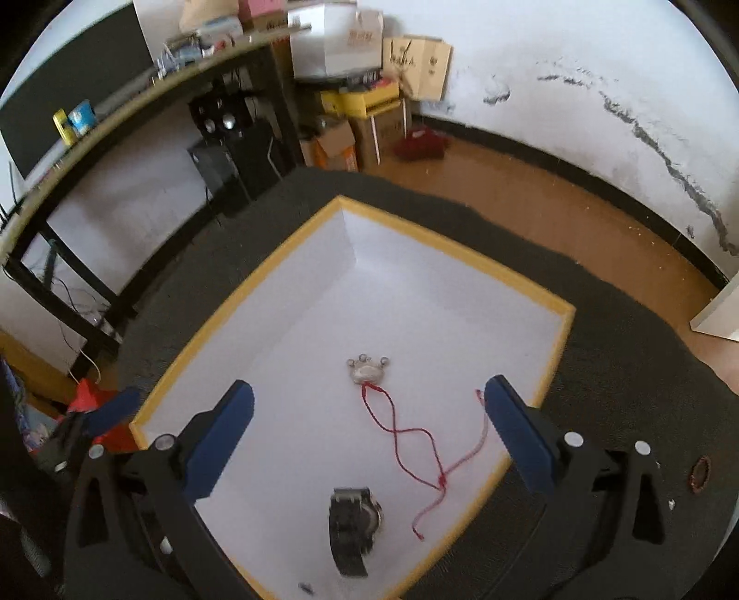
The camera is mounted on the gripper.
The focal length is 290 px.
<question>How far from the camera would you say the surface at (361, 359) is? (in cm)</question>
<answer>29.2</answer>
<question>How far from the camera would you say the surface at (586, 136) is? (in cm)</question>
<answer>85.6</answer>
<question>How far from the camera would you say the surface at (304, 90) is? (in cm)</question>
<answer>91.6</answer>
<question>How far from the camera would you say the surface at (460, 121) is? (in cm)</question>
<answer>126.6</answer>
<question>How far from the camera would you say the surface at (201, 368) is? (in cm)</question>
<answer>22.6</answer>
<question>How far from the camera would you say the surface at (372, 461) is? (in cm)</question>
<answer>23.8</answer>
